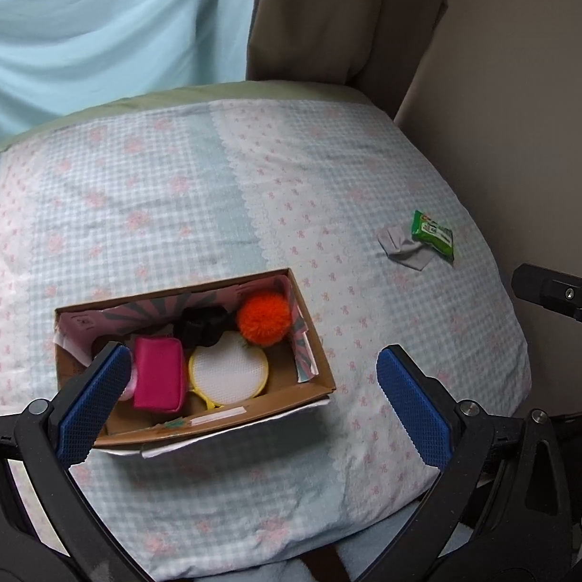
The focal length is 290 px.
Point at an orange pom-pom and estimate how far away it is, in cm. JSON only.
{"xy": [264, 317], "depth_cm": 36.3}
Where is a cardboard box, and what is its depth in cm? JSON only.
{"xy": [301, 379], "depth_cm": 37.4}
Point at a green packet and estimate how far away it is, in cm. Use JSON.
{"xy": [425, 229], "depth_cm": 51.8}
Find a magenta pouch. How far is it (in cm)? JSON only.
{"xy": [158, 358], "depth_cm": 34.7}
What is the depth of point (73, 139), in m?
0.567
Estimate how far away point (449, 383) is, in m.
0.401
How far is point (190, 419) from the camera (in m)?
0.318
